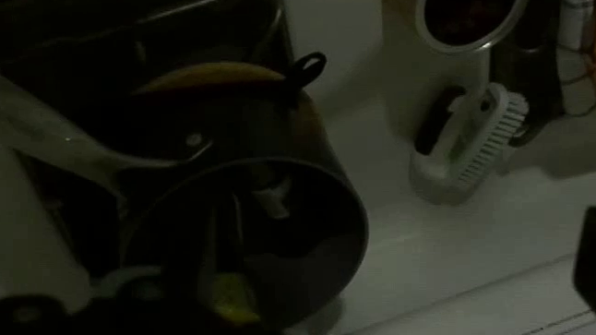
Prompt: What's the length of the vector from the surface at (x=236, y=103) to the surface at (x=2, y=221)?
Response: Straight line: 0.231 m.

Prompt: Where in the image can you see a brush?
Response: (x=473, y=137)

